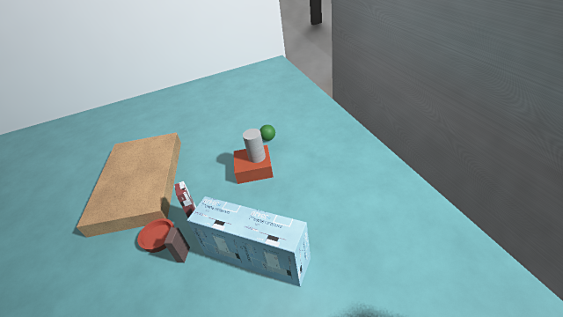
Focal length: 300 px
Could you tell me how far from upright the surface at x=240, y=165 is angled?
90 deg
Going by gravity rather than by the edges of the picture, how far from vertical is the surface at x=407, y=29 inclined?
0 deg
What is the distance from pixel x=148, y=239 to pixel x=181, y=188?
127 mm
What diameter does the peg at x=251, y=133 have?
37 mm
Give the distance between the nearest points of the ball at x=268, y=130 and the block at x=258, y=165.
43 mm
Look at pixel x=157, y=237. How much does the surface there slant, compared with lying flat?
0 deg
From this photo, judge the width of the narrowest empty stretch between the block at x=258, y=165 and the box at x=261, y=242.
119 mm
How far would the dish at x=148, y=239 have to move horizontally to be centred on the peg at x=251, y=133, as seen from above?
244 mm
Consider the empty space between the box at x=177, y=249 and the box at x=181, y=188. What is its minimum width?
41 mm
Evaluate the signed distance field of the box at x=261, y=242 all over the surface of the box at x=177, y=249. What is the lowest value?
32 mm
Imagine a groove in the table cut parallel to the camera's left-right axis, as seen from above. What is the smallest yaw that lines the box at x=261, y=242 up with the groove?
22 deg
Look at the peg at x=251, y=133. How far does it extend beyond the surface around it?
63 mm
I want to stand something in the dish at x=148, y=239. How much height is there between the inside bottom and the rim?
11 mm
